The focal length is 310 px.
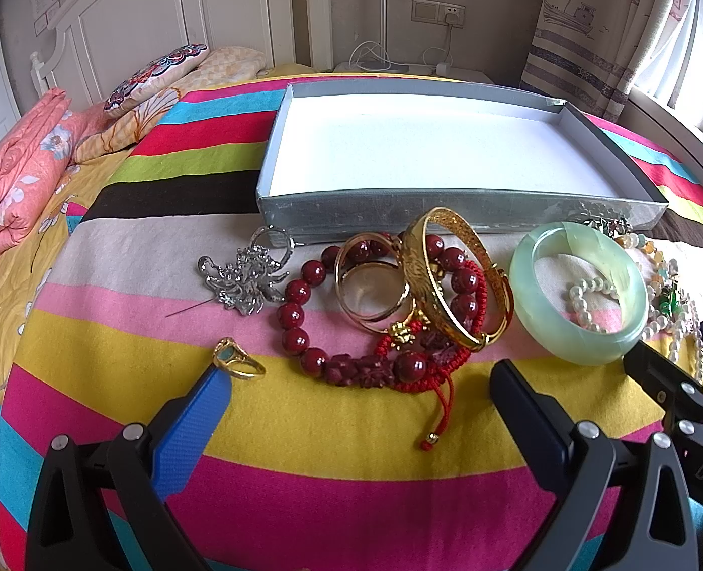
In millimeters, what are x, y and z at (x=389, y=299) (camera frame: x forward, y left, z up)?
(135, -17, -6)

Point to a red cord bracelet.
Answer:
(437, 366)

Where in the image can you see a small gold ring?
[239, 361]

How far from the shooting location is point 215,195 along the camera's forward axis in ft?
0.610

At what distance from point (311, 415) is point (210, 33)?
1213 mm

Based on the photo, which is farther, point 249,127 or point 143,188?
point 249,127

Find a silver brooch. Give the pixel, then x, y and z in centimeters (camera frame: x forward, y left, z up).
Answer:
(246,276), at (13.5, 4.7, 0.4)

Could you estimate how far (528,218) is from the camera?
15.3 centimetres

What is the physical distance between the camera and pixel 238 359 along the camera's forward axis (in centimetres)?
11.7

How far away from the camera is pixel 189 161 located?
21.8 cm

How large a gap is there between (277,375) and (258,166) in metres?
0.153

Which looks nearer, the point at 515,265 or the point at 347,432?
the point at 347,432

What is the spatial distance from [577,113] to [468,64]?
0.859 metres

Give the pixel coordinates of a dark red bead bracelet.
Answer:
(314,360)

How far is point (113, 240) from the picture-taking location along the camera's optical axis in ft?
0.552

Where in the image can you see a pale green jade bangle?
(578, 296)

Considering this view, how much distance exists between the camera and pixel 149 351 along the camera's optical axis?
123 mm

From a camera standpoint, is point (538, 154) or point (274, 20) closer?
point (538, 154)

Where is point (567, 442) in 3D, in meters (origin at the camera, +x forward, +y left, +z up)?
(0.058, -0.056, -0.041)

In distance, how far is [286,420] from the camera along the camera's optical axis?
0.107 metres

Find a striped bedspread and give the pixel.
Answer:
[362, 477]

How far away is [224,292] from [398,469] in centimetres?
10.6

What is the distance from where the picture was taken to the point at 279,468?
0.096 m
